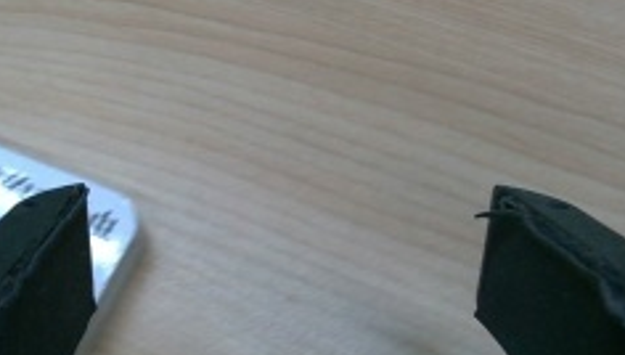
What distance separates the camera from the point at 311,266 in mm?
140

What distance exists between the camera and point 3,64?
6.69 inches

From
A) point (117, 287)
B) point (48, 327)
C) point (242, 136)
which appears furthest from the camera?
point (242, 136)

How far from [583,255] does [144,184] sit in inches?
4.23

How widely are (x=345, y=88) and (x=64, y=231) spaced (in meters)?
0.11

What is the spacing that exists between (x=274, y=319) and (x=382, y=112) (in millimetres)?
65

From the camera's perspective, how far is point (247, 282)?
138mm

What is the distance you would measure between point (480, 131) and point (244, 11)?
0.263ft

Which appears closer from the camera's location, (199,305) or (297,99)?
(199,305)

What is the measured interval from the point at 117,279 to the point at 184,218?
2.4cm

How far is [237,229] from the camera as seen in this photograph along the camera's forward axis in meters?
0.14

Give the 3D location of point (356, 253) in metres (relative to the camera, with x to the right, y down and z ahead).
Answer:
(0.010, 0.018, 0.142)

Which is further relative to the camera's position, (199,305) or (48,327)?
(199,305)

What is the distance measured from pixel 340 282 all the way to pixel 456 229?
32 millimetres

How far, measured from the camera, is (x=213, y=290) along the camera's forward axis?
136 millimetres

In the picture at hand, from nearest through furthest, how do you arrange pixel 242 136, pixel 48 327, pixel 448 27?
pixel 48 327 < pixel 242 136 < pixel 448 27

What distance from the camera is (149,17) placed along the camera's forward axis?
7.10 inches

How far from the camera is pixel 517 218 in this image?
8.9 cm

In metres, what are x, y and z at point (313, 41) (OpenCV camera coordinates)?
(0.000, -0.041, 0.176)

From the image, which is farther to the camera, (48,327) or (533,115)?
(533,115)

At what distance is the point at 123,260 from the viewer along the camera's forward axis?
5.11 inches

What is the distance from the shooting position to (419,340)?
0.435ft

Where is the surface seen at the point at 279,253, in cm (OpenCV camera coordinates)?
(-0.9, 1.9, 14.2)
